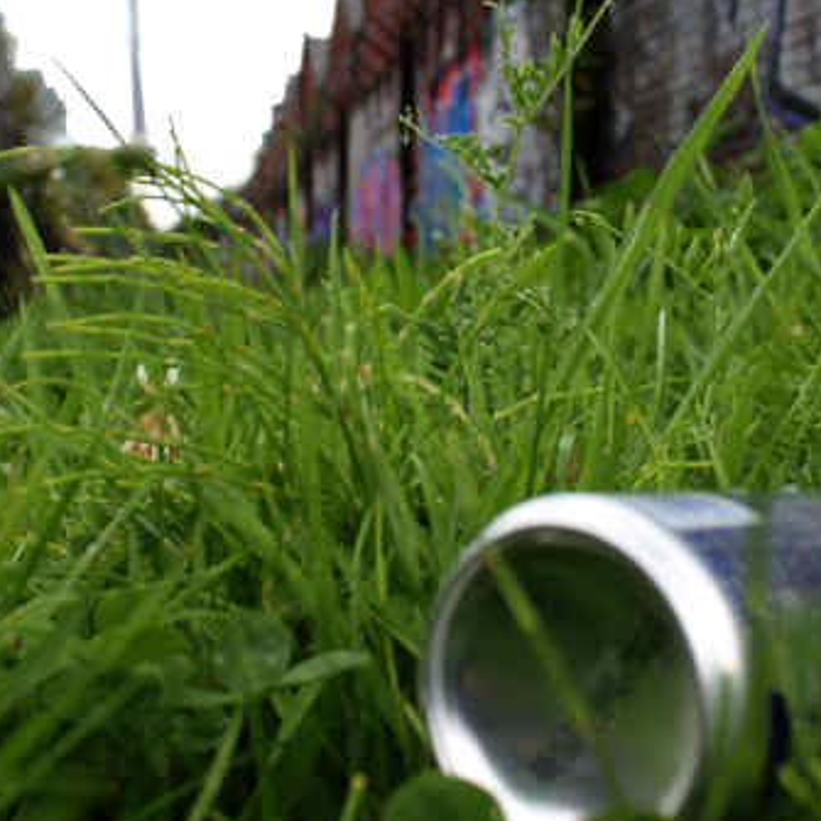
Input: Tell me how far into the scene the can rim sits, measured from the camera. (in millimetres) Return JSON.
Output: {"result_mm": 180}
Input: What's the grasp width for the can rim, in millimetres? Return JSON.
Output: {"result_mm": 47}
